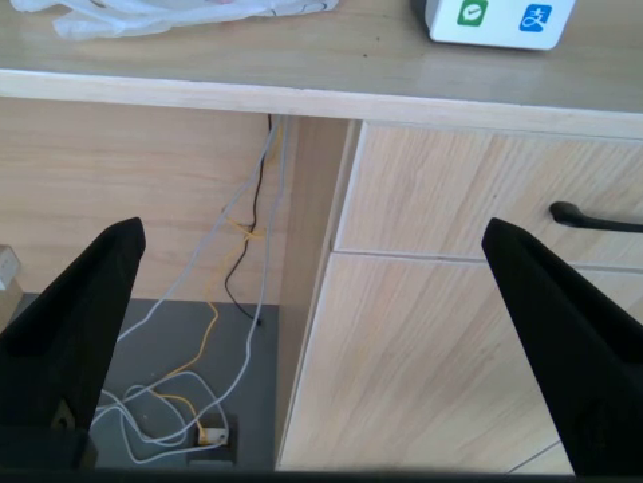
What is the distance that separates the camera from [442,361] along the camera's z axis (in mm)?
570

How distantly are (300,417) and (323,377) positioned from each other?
0.418ft

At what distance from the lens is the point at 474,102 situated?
28.8cm

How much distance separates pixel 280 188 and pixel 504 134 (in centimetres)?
67.4

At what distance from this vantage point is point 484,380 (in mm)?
607

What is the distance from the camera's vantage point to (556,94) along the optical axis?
30.4cm

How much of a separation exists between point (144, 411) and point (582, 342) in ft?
3.706

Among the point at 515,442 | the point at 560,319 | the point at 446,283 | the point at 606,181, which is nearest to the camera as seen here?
the point at 560,319

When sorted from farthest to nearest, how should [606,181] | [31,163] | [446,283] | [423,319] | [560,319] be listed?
1. [31,163]
2. [423,319]
3. [446,283]
4. [606,181]
5. [560,319]

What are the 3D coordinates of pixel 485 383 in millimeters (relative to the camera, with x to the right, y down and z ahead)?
(218, 191, 613)

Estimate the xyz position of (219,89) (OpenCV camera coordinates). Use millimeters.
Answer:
(-65, -95, 277)

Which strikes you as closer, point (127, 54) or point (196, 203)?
point (127, 54)

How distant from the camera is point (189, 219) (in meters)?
1.020

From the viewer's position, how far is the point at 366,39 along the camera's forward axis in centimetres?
32.7

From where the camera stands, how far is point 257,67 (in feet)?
0.955

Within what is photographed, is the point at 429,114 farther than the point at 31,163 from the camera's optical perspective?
No

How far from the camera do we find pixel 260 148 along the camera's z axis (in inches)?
34.63

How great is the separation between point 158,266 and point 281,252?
1.082 ft

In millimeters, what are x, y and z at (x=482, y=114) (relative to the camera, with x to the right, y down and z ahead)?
(102, -80, 296)

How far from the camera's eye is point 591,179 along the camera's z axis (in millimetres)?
347

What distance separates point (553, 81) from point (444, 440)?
2.044 feet

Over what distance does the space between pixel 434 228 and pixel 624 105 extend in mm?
148

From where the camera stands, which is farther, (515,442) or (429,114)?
(515,442)
